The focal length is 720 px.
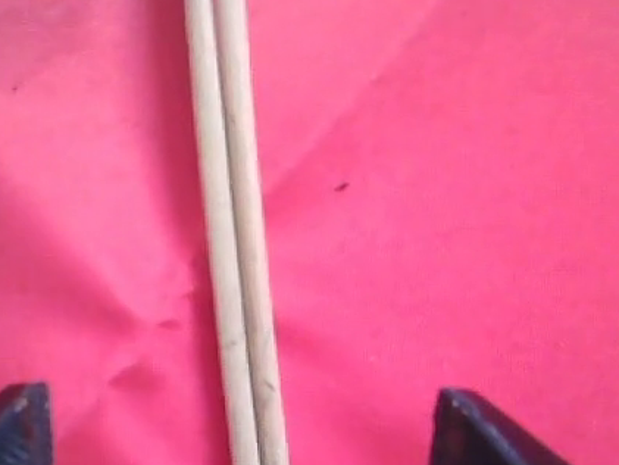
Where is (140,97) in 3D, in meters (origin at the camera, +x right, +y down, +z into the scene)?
(-0.038, -0.030, 0.160)

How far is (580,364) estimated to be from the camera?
186 mm

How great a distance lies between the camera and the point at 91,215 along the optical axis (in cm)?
15.9

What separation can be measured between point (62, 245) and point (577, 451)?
5.30 inches

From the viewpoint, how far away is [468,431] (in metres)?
0.105

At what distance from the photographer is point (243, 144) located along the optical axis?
15.9cm

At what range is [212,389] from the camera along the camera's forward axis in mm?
167

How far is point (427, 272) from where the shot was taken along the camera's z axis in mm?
177

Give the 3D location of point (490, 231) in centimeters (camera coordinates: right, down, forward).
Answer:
(4.3, 0.0, 17.9)

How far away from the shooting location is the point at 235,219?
162mm

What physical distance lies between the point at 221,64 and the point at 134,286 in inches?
2.10

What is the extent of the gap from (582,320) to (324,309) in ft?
0.211

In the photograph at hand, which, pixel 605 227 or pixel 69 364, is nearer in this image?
pixel 69 364

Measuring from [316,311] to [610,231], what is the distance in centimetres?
7.5

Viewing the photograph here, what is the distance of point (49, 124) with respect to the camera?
156 millimetres

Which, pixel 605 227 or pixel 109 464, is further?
pixel 605 227

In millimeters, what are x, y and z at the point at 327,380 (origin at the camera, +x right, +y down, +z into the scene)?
(4, 35, 173)

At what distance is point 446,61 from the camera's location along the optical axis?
17.4 cm

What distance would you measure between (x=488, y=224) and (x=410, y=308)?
0.027 meters
